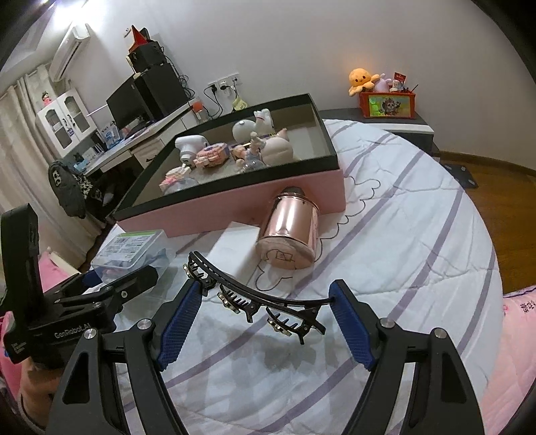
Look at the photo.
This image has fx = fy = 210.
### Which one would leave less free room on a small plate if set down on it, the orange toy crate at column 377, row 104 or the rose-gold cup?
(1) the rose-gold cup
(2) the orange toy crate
(2) the orange toy crate

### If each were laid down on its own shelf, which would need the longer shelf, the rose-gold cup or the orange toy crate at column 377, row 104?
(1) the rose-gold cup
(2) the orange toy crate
(2) the orange toy crate

